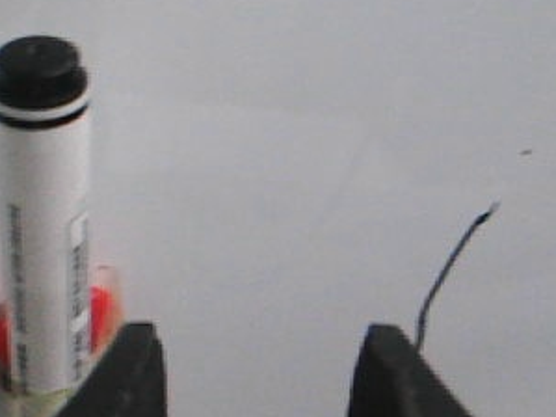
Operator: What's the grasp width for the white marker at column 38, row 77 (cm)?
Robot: 1.4 centimeters
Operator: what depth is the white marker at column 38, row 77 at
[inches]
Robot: 5.4 inches
